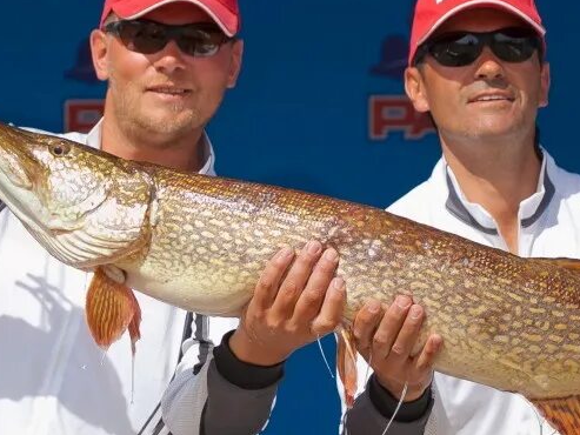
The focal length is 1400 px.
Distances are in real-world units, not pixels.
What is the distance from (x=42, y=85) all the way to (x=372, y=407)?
258 cm

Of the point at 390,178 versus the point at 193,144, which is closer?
the point at 193,144

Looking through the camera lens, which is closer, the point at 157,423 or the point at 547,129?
the point at 157,423

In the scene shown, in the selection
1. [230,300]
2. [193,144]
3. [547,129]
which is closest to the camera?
[230,300]

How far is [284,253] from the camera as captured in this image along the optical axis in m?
3.11

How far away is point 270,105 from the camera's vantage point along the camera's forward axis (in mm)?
5453

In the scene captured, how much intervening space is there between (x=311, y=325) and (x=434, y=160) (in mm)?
2350

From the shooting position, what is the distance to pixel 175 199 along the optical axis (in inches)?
126

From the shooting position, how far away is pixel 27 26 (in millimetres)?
5500

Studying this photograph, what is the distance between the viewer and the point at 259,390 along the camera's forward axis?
11.0 ft

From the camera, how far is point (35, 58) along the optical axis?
5.50m

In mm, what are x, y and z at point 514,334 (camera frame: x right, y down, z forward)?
(510, 266, 3163)

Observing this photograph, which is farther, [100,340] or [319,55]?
[319,55]

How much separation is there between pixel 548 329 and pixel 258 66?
8.31 ft

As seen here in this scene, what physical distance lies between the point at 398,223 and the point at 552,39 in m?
2.43

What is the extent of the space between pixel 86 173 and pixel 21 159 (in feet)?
0.49

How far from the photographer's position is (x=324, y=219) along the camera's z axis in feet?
10.4

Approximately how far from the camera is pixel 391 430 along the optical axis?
11.0 ft

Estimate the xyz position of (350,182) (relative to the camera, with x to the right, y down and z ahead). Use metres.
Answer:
(0.23, -0.13, 5.43)

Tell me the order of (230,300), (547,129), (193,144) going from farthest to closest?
(547,129)
(193,144)
(230,300)

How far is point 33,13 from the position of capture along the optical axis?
5500mm

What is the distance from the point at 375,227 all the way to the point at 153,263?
1.68 ft

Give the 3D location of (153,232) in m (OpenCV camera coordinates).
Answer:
(-0.31, 0.03, 3.20)
